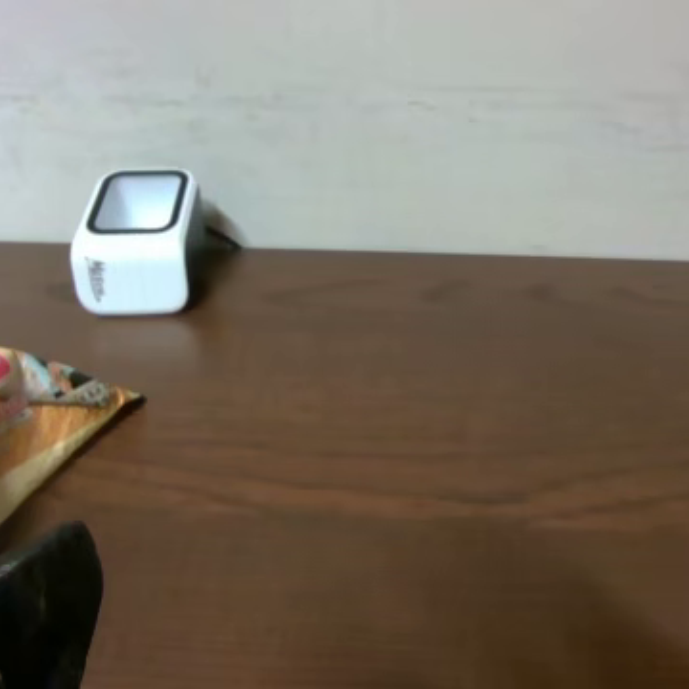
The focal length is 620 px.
<question>how far the snack bag located at x=0, y=408 from gripper fingers
Tell me briefly.</question>
<answer>Distance is 29 cm.</answer>
